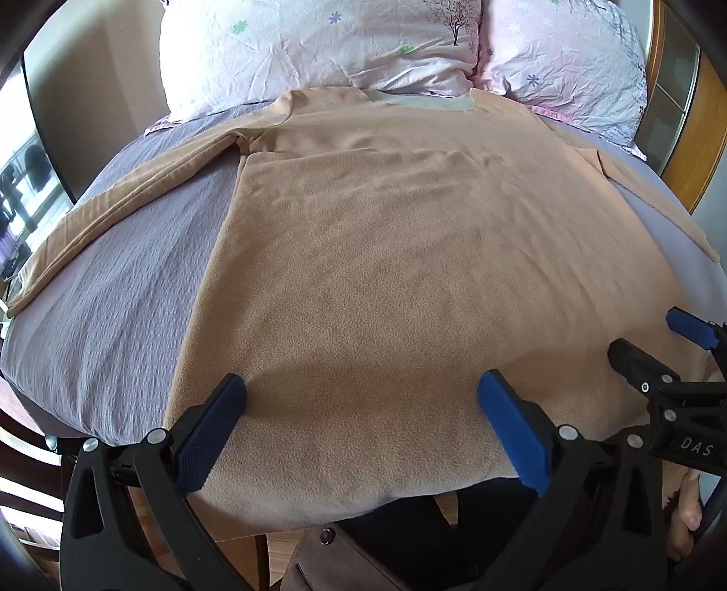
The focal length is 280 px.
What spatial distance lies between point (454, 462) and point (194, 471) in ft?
0.341

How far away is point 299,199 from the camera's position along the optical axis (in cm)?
20.1

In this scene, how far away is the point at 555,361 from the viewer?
0.127 meters

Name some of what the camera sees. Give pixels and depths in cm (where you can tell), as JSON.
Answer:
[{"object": "grey bedsheet", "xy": [113, 309]}, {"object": "tan long-sleeved fleece shirt", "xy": [386, 254], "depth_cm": 17.2}, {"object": "window", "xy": [27, 191]}]

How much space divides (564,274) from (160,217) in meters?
0.337

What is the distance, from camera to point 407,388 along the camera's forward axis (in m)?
0.125

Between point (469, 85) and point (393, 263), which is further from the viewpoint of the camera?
point (469, 85)

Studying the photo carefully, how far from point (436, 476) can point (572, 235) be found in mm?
213

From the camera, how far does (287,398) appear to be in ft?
0.400

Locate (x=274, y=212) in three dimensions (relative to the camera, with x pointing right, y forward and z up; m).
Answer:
(-0.064, 0.194, 0.060)

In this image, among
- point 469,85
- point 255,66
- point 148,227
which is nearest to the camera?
point 148,227

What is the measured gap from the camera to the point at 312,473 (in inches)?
4.03

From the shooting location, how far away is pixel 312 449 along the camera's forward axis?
109 mm

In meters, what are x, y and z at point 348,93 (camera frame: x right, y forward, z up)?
(-0.021, 0.349, 0.308)

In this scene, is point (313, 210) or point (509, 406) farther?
point (313, 210)

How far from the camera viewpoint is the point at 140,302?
152 millimetres

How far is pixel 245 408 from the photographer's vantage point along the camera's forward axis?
0.115 metres

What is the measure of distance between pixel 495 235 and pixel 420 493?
17.0 cm
